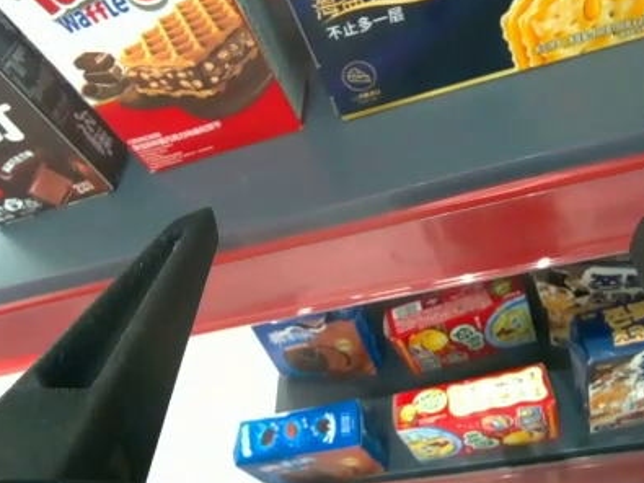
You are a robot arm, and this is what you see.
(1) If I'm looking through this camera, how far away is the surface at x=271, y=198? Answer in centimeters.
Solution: 24.6 centimeters
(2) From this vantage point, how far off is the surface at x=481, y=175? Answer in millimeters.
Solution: 214 millimeters
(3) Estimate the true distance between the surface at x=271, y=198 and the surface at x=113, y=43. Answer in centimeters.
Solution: 8.7 centimeters
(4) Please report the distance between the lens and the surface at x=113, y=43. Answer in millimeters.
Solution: 225 millimeters
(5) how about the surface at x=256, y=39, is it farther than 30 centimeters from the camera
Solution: no
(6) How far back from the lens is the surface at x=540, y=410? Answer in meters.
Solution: 0.453 meters
